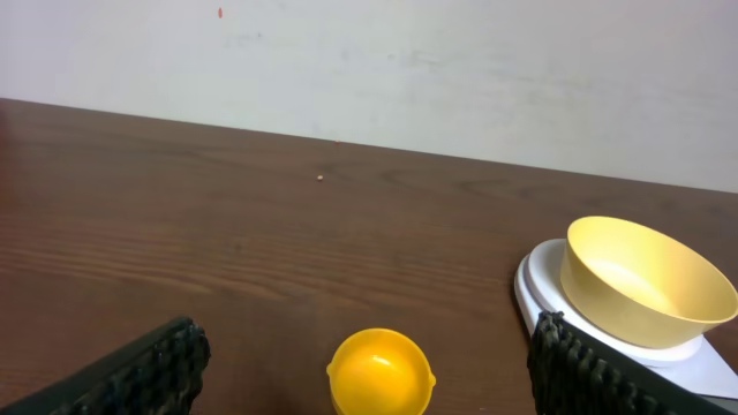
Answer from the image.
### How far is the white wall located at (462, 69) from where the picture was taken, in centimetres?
55.6

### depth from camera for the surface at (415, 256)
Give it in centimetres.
38.9

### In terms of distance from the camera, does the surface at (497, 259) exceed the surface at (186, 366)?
Yep

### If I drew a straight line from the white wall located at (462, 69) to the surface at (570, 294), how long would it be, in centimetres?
37.5

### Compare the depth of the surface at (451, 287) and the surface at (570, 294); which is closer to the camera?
surface at (570, 294)

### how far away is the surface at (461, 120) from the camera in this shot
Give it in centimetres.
59.6

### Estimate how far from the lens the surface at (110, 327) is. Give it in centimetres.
27.0

